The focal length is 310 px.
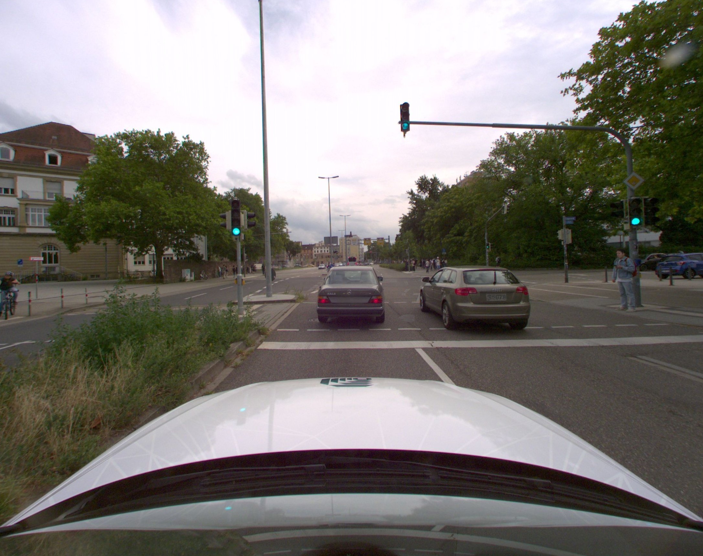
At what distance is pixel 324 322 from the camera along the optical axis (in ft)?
26.1

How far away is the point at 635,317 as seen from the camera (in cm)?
832

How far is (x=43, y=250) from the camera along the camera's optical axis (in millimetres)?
41335

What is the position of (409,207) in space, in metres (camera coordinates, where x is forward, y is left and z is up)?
(71.43, -13.15, 15.93)

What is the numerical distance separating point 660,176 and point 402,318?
13.1 m

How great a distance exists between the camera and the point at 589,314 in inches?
349

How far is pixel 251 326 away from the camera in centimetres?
649

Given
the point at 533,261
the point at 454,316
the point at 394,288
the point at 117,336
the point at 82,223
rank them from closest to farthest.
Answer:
1. the point at 117,336
2. the point at 454,316
3. the point at 394,288
4. the point at 82,223
5. the point at 533,261

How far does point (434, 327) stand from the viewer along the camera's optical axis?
739 cm

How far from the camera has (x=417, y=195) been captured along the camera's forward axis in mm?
62641

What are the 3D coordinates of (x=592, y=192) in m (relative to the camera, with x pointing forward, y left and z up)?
(33.51, -25.51, 8.94)

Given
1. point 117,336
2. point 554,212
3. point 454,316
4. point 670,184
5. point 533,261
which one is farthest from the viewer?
point 533,261

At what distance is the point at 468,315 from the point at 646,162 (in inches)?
471

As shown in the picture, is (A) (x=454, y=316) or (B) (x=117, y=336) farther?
(A) (x=454, y=316)

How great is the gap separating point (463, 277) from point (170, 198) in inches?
1488

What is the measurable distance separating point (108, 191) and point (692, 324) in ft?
129

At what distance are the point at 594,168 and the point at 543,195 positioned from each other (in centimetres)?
2195

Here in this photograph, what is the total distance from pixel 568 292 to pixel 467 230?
97.4 feet

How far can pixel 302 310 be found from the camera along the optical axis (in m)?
9.99

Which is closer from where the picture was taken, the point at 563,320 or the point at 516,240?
the point at 563,320

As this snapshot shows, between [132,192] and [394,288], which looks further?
[132,192]

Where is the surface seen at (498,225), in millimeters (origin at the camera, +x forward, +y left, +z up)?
(36715, -17102, 6080)

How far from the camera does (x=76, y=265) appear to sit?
39056 millimetres
